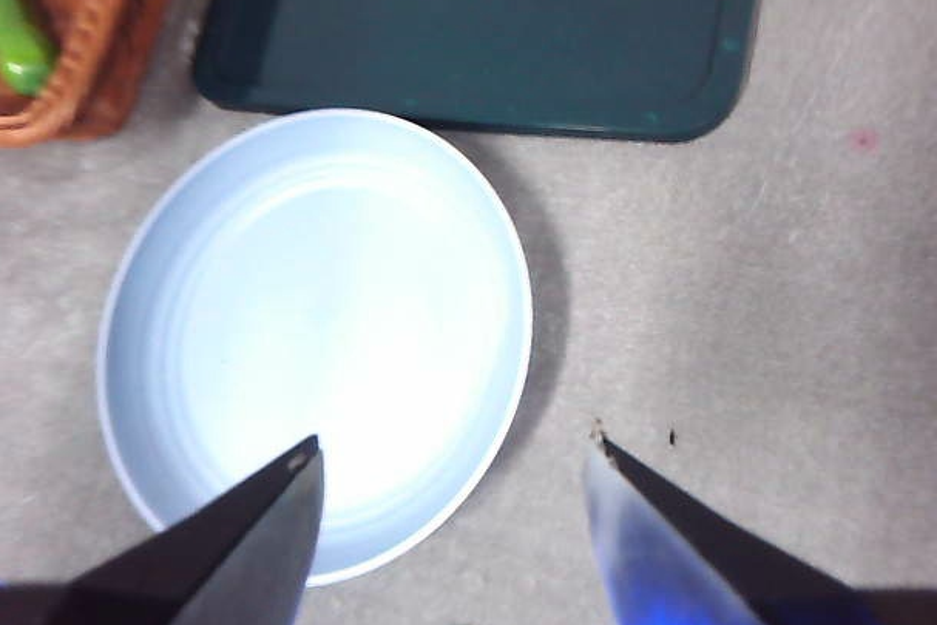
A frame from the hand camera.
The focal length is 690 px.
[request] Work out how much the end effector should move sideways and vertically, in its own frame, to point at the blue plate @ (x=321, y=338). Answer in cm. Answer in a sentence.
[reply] The alignment correction needed for the blue plate @ (x=321, y=338) in the gripper frame is 5.9 cm left and 4.9 cm down.
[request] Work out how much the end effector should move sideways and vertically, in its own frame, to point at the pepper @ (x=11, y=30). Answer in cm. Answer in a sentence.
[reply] The sideways and vertical offset from the gripper's axis to the pepper @ (x=11, y=30) is 22.9 cm left and 8.2 cm up.
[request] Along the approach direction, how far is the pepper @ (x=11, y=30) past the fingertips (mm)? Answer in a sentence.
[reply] To be level with the pepper @ (x=11, y=30), the gripper must still advance 275 mm.
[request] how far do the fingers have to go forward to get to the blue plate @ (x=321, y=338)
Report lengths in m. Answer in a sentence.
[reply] Along the tool axis, the blue plate @ (x=321, y=338) sits beyond the tool tip by 0.172 m.
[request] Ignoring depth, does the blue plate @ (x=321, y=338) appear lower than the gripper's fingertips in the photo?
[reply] No.
